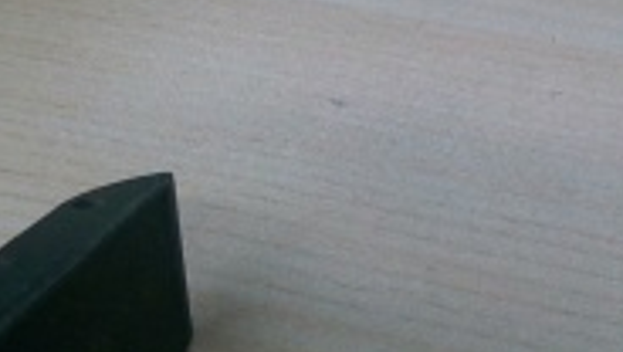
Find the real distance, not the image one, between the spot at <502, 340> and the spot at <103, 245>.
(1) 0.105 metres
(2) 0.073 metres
2
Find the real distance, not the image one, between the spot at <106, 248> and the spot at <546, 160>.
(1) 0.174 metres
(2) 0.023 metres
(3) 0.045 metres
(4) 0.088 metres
4
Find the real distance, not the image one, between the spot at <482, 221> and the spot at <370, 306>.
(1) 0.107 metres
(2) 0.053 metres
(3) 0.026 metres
3
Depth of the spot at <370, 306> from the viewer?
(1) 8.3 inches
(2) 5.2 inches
2
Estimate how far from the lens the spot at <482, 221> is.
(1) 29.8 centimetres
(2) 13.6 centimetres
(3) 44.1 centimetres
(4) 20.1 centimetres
2
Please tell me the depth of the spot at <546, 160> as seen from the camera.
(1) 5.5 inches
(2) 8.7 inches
1
